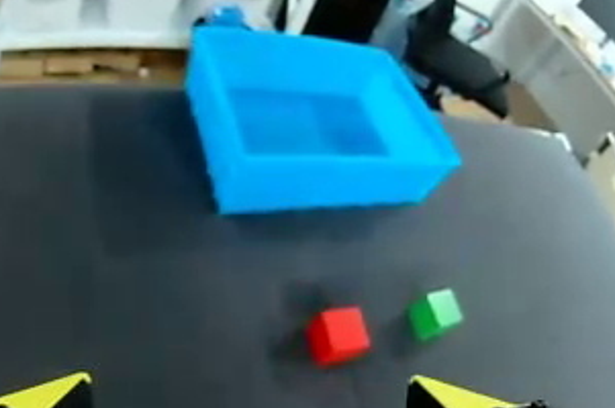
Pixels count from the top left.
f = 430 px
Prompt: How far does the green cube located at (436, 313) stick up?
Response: It stands 0.028 meters high.

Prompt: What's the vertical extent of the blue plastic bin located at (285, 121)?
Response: I'd say 0.069 meters.

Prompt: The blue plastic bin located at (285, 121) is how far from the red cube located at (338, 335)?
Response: Approximately 0.234 meters.

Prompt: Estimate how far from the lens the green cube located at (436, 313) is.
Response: 0.318 meters, roughly.

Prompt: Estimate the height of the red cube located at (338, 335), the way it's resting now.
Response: Its top is 0.027 meters up.

